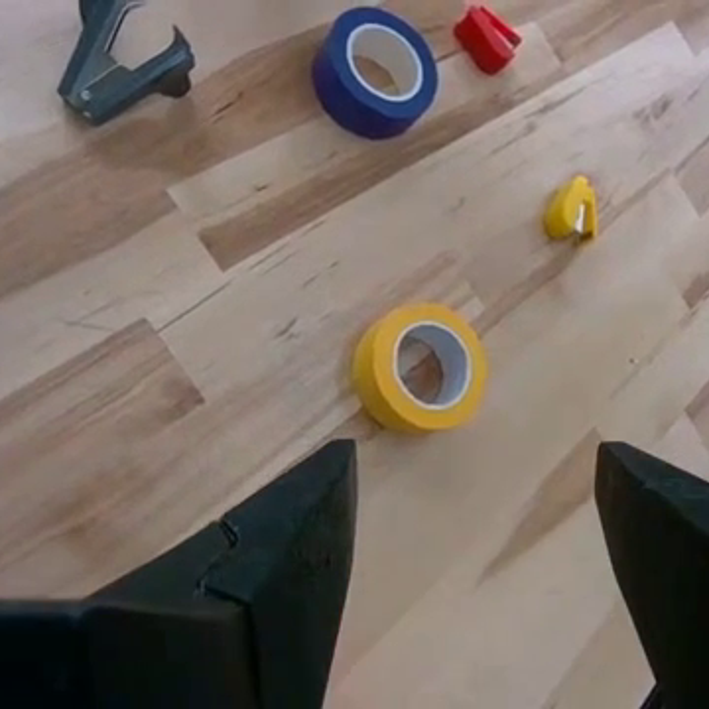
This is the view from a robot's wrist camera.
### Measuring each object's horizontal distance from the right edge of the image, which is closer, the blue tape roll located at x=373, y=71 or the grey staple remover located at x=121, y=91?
the blue tape roll

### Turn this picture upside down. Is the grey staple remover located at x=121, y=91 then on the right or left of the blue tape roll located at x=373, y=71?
right

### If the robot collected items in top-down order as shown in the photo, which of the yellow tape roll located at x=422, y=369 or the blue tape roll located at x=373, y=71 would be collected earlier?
the blue tape roll

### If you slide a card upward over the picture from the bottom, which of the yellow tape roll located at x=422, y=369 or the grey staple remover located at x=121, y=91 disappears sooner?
the yellow tape roll

